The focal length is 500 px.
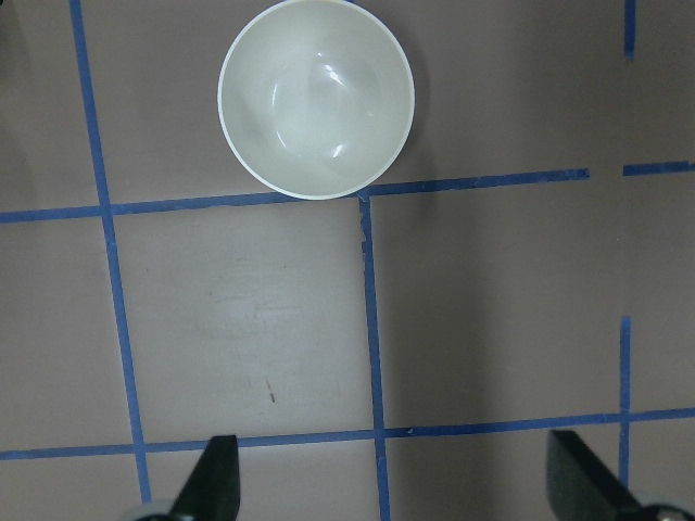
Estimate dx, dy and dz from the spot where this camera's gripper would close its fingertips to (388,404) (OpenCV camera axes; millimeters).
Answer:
(25, 82, 334)

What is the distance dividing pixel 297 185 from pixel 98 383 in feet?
0.936

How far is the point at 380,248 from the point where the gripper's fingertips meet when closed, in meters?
0.319

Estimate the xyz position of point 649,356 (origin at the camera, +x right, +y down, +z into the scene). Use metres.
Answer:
(0.288, 0.090, 0.483)

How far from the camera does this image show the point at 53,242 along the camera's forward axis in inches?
18.68

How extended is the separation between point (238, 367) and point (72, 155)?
0.820 feet

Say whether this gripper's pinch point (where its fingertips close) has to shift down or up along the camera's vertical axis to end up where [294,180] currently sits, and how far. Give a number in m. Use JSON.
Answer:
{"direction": "up", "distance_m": 0.127}

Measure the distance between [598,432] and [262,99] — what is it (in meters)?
0.450

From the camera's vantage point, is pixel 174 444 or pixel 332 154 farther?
pixel 174 444

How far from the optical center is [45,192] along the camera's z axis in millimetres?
467

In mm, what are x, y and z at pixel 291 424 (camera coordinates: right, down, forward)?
(-58, 161, 499)

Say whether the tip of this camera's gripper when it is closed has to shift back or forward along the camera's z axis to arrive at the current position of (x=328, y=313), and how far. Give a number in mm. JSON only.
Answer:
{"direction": "forward", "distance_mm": 321}

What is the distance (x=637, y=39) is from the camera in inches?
17.31

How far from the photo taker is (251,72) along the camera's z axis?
1.342 feet

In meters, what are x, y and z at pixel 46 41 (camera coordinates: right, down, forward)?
(-0.271, -0.197, 0.447)

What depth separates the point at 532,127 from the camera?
17.81 inches

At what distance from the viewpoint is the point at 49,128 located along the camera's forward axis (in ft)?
1.504

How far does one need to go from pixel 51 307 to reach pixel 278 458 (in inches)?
10.45

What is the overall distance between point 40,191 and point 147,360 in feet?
0.613

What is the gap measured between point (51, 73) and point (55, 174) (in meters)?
0.090

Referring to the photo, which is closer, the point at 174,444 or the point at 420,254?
the point at 420,254

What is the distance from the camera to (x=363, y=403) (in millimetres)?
495

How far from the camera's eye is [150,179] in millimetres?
465

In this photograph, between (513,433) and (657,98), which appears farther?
(513,433)

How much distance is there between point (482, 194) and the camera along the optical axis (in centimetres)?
46.2
